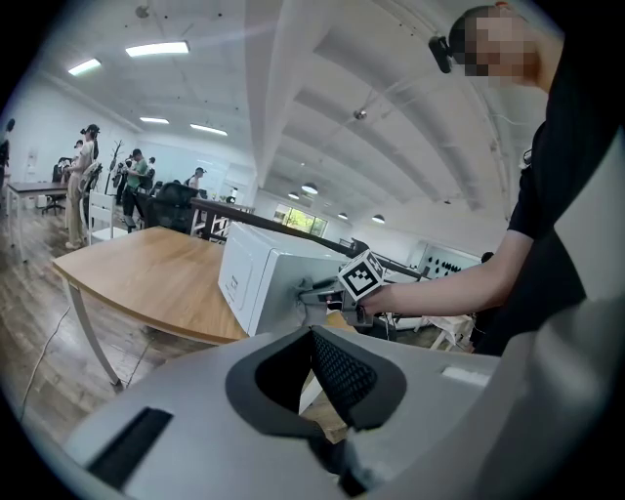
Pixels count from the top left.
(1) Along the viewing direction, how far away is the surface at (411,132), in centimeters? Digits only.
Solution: 215.3
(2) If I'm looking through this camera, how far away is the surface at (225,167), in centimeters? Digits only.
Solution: 414.8
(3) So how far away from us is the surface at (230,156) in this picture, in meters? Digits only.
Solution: 4.056
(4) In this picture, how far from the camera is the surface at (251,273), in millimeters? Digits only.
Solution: 346
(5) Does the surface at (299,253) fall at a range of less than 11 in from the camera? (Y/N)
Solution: N
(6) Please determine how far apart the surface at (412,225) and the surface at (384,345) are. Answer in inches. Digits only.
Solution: 247.5
